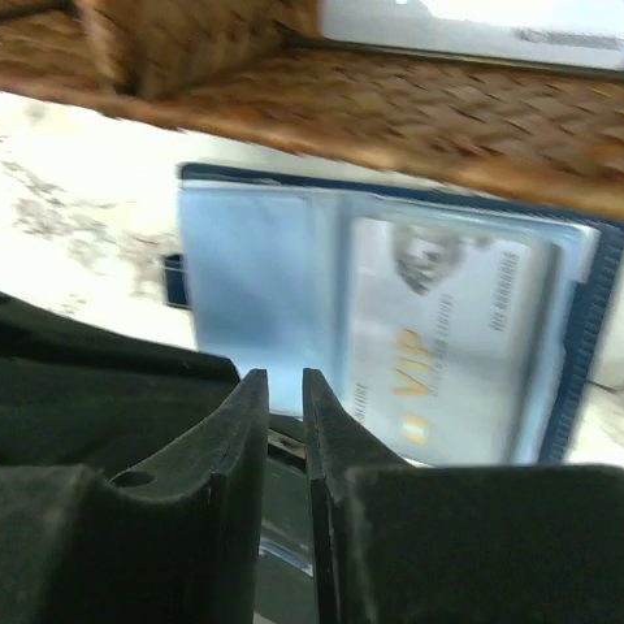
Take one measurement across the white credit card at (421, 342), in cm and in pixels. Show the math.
Real span ~ 6.1 cm
Endpoints: (349, 338), (533, 349)
Span in pixels = sqrt((533 - 349)**2 + (349 - 338)**2) = 184 px
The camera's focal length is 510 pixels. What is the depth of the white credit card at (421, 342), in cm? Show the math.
Distance from the camera = focal length * real span / span in pixels = 510 * 6.1 / 184 = 16.9 cm
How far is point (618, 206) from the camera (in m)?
0.074
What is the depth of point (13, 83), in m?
0.129
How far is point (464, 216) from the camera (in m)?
0.152
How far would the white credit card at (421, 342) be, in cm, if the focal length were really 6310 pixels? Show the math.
Distance from the camera = focal length * real span / span in pixels = 6310 * 6.1 / 184 = 209.2 cm
